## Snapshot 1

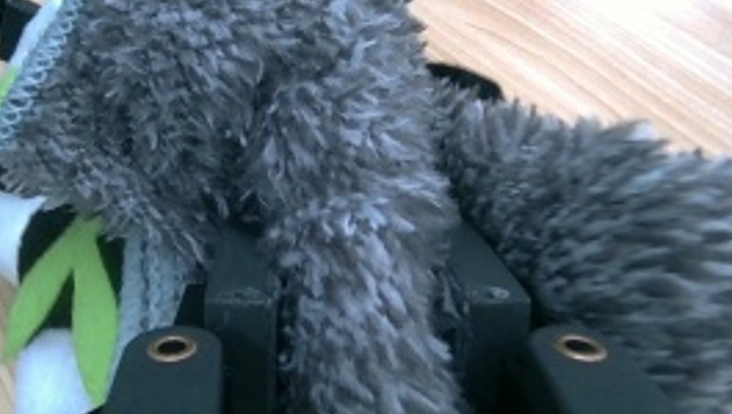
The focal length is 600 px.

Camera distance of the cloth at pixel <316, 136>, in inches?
3.3 inches
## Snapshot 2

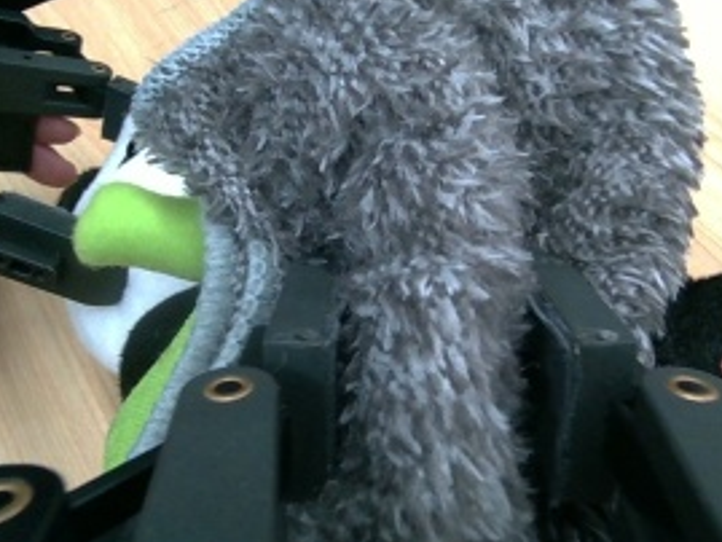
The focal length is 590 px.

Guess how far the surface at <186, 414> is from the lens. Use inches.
2.5 inches
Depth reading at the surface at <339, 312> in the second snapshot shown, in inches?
3.2 inches
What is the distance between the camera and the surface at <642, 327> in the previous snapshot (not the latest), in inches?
3.4 inches
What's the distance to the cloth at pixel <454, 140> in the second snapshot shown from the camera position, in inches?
3.4 inches
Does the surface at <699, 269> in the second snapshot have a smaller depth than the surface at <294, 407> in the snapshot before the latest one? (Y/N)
N
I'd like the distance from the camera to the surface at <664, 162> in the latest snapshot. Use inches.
3.7 inches
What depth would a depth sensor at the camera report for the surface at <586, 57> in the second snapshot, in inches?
3.8 inches
